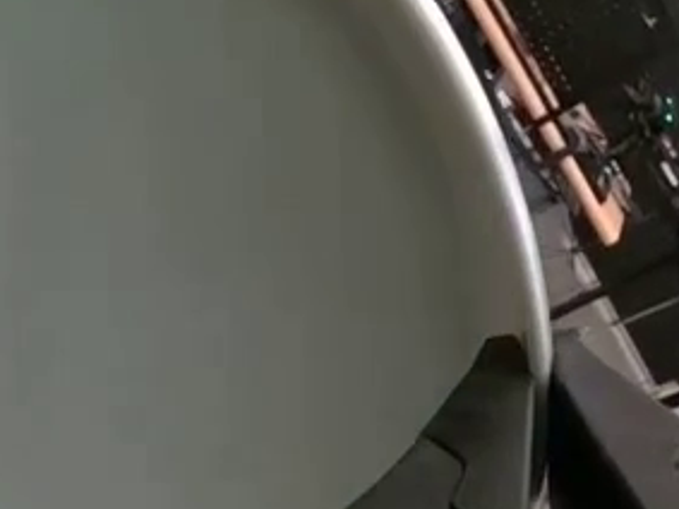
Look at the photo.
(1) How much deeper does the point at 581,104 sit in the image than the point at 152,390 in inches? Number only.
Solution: 83.9
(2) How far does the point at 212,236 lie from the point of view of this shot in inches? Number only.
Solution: 5.3
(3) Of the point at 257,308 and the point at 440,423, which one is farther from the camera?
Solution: point at 257,308
